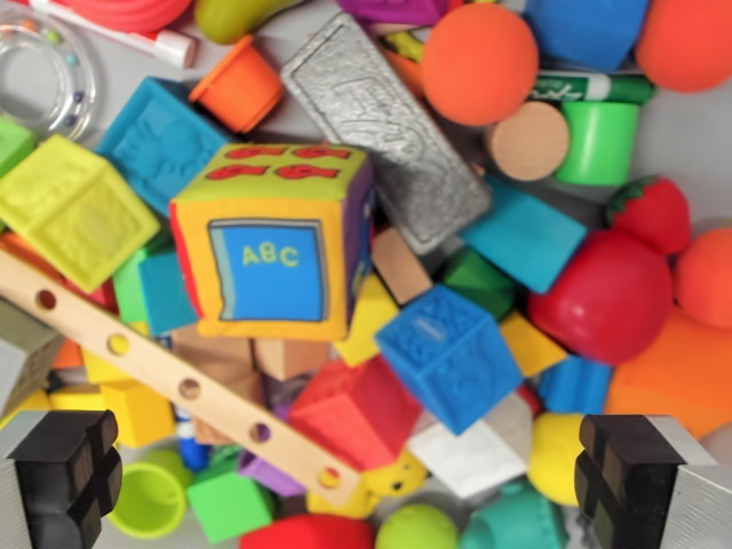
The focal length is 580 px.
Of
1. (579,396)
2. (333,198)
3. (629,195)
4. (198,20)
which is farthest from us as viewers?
(579,396)

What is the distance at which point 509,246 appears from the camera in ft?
1.123

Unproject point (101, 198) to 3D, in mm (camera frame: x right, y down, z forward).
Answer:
(-147, -42, 312)

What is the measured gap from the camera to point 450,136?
14.12 inches

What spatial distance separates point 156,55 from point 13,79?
0.313ft

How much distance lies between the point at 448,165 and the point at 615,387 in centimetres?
18.4

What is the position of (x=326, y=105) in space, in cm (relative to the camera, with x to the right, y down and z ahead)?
(-2.6, -9.2, 31.4)

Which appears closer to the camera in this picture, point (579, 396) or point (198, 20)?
point (198, 20)

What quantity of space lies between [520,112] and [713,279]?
15.1cm

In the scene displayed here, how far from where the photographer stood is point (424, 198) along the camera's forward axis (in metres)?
0.313

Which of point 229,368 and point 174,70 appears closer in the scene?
point 174,70

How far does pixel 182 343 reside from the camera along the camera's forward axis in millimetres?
369

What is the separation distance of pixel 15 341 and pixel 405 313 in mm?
222

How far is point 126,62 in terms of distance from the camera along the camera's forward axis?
1.162 feet

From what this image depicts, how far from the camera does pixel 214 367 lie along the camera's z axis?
0.376 m

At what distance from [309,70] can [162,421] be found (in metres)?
0.246

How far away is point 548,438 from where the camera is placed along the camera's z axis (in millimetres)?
374

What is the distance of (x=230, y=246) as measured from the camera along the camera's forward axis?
0.259m

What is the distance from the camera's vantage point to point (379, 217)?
0.350m

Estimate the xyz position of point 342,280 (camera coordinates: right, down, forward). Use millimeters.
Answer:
(-15, 2, 262)

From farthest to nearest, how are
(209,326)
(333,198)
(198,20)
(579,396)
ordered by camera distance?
(579,396) → (198,20) → (209,326) → (333,198)

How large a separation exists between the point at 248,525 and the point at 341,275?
235 millimetres

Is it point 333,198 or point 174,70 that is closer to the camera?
point 333,198
